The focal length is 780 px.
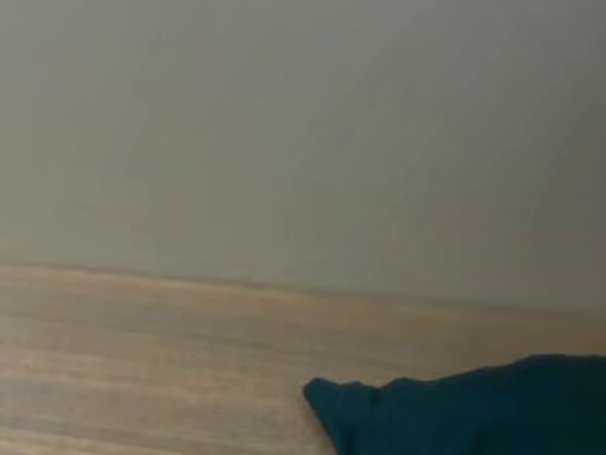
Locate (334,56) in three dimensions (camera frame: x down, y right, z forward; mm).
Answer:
(-119, 19, 572)

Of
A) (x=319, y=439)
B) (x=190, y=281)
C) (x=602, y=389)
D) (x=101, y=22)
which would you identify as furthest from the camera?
(x=190, y=281)

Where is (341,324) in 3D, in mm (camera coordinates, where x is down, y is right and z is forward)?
(72, 26, 582)

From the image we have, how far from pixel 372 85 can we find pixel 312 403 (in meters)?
0.239

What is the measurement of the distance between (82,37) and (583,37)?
1.134 feet

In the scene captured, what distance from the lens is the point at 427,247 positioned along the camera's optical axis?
624mm

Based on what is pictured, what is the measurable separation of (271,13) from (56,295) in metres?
0.261

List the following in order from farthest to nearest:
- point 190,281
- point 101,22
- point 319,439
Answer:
1. point 190,281
2. point 101,22
3. point 319,439

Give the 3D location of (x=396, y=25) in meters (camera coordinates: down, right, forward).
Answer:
(-0.137, 0.061, 0.565)

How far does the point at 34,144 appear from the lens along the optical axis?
0.595 metres

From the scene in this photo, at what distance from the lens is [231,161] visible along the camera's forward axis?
0.599m

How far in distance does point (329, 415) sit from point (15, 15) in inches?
14.38

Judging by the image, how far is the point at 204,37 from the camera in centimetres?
56.7

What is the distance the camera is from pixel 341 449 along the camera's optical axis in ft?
1.392

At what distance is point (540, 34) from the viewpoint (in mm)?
568

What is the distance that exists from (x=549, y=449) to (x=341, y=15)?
1.028 ft

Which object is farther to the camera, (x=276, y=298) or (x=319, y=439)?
(x=276, y=298)

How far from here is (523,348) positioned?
0.572 m

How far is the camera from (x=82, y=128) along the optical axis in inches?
23.25

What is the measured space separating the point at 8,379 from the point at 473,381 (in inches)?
11.46

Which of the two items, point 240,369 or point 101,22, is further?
point 101,22

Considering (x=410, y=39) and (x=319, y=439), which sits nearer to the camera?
(x=319, y=439)

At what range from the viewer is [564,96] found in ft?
1.914
